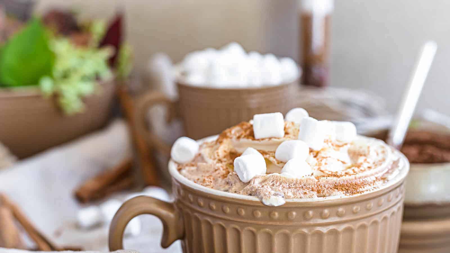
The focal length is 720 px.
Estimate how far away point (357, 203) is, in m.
0.33
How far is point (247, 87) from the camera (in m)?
0.47
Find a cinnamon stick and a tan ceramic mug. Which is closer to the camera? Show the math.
Cinnamon stick: at (137, 139), depth: about 62.4 cm
Tan ceramic mug: at (216, 106), depth: about 48.0 cm
Depths: 48.0 < 62.4
Answer: tan ceramic mug
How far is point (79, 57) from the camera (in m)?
0.59
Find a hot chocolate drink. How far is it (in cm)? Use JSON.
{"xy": [294, 175], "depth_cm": 33.6}
